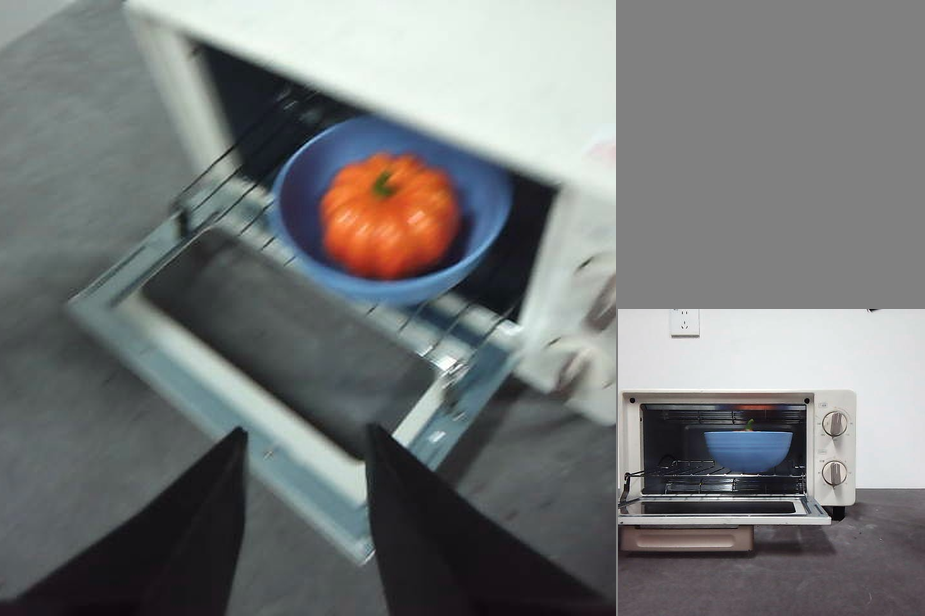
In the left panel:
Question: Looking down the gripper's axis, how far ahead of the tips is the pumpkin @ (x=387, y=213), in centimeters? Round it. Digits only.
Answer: 22

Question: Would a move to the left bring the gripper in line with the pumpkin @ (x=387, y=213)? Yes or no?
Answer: No.

